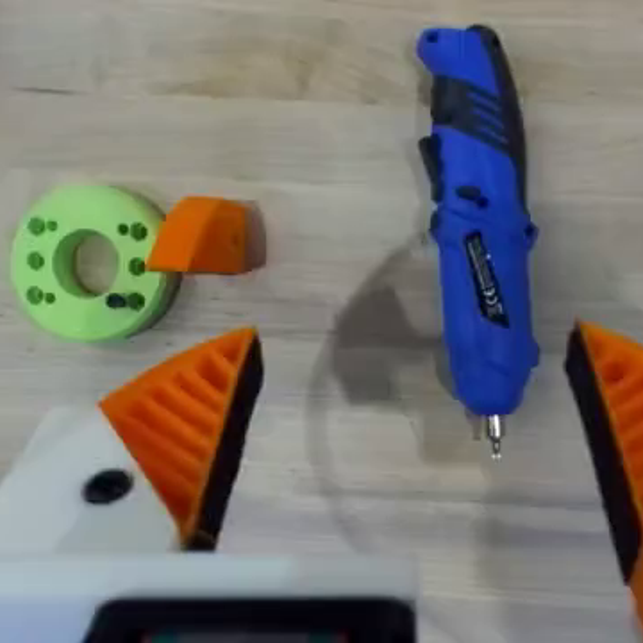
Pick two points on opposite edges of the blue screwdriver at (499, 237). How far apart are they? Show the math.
Real size ~ 5.3 cm
Edges: (437, 245), (534, 234)
Size in the image = sqrt((534 - 437)**2 + (245 - 234)**2) = 98 px
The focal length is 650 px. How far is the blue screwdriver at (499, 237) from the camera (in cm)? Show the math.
Distance from the camera = focal length * real size / size in the image = 650 * 5.3 / 98 = 35.2 cm
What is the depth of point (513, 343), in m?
0.332
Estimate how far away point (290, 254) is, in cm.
37.8
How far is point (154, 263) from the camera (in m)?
0.293
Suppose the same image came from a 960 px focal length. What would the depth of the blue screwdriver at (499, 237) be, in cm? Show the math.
Distance from the camera = focal length * real size / size in the image = 960 * 5.3 / 98 = 51.9 cm
